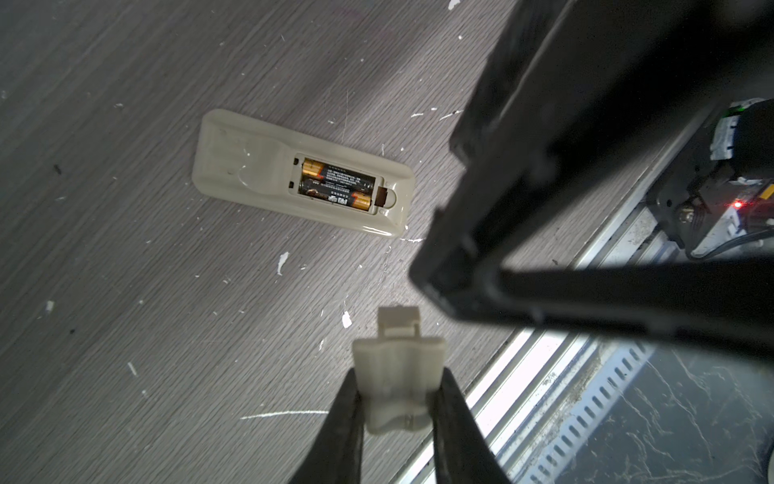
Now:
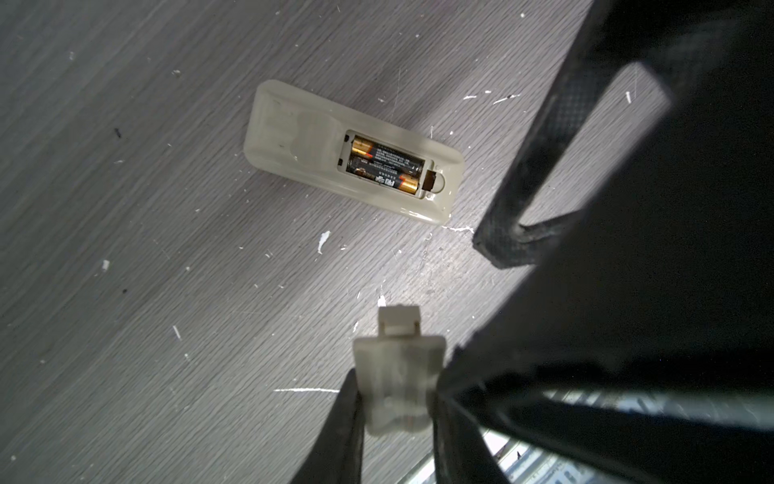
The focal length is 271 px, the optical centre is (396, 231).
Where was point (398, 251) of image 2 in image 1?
[358, 266]
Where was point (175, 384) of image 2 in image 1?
[133, 424]
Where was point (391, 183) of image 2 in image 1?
[344, 201]
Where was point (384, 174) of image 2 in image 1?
[336, 193]
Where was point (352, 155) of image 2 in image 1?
[303, 177]
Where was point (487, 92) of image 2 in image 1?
[433, 109]
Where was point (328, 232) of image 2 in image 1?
[287, 254]
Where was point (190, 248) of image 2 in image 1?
[143, 280]
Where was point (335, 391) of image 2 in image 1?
[305, 412]
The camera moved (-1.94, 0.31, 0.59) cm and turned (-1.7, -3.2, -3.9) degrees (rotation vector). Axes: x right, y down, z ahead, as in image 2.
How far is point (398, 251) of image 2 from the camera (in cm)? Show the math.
Same point in image 1: (358, 266)
Lens distortion: small
Without the rotation = (358, 266) rotated by (1.7, 3.2, 3.9) degrees = (371, 256)
Shift in x = 371 - 398 = -27 px
Pixels from centre = 371 - 396 = -25 px
Depth = (focal length * move right - pixels from centre * move ahead) / shift = (271 * (-1.94) - (-25) * 0.59) / (-27) = (-525.74 - (-14.75)) / (-27) = -510.99 / (-27) = 18.9 cm
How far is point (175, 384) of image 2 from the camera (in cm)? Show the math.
Same point in image 1: (133, 424)
Lens distortion: small, but non-square pixels can throw off triangulation
Estimated depth ~ 18.7 cm
